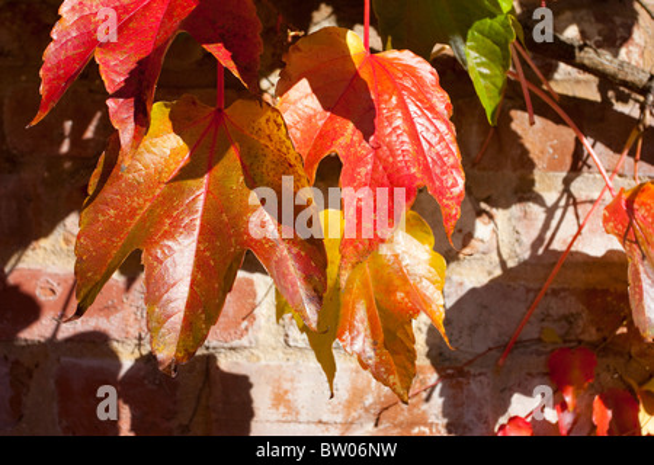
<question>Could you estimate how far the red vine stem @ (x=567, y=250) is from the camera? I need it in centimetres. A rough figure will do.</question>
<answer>65 cm</answer>
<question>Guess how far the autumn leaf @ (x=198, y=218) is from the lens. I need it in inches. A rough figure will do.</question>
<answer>20 in</answer>
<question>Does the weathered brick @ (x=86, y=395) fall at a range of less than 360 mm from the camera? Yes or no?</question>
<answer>No</answer>
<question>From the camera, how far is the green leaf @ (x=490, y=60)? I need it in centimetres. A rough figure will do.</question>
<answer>52 cm</answer>
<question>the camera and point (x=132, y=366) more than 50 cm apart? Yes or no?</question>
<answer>Yes</answer>
